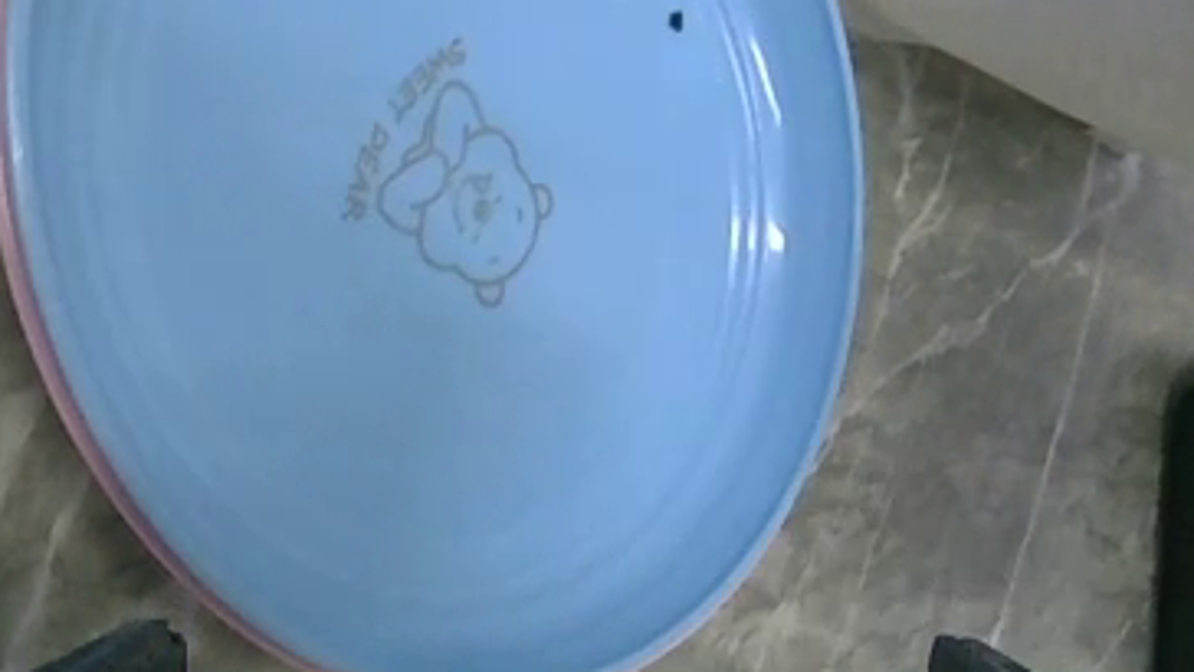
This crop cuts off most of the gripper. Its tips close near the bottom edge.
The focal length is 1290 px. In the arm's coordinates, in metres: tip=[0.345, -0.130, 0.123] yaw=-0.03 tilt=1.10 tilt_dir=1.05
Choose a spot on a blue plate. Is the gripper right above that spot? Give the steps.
Blue plate: pixel (431, 204)
Where the gripper would land: (248, 623)
Offset right in the picture ≈ 0.046 m
Offset up in the picture ≈ 0.079 m
Picture right, in the arm's axes = (cos(yaw), sin(yaw)) = (cos(-0.03), sin(-0.03)) = (1.000, -0.030)
Picture up, in the arm's axes = (-sin(yaw), cos(yaw)) = (0.030, 1.000)
Move = offset right × picture right + offset up × picture up = 0.046 × (1.000, -0.030) + 0.079 × (0.030, 1.000) = (0.048, 0.078) m
Target = tip + move = (0.345, -0.130) + (0.048, 0.078) = (0.393, -0.052) m
Distance to move = √(0.048² + 0.078²) = 0.092 m
Lined up (within 0.02 m)? 0.092 ≥ 0.02, so no
